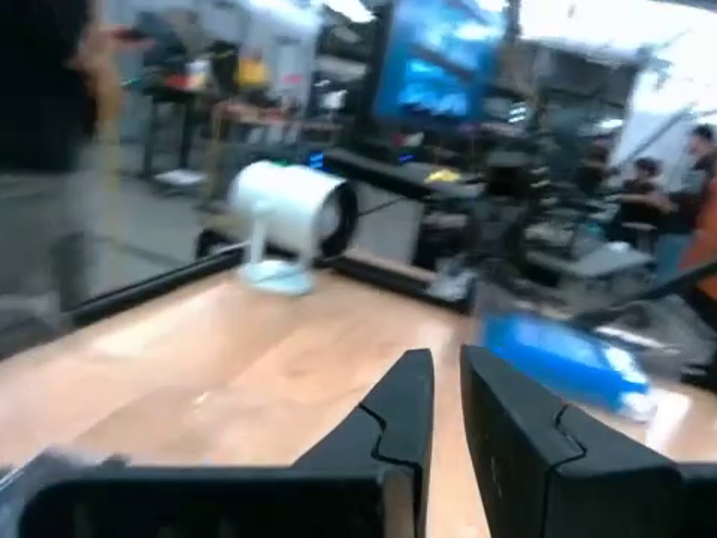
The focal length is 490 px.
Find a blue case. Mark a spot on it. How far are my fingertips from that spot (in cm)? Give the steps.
Where the fingertips would meet: pixel (443, 358), depth ≈ 11.0 cm
Blue case: pixel (592, 372), depth ≈ 58.1 cm
Forward = object depth - fingertip depth = 58.1 - 11.0 = 47.1 cm
Right of the fingertips ≈ 22.4 cm
Down from the fingertips ≈ 10.0 cm
Total distance = √(forward² + right² + down²) = √(47.1² + 22.4² + 10.0²) = 53.1 cm
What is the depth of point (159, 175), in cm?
408.3
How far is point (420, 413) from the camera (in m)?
0.073
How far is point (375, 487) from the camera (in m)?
0.035
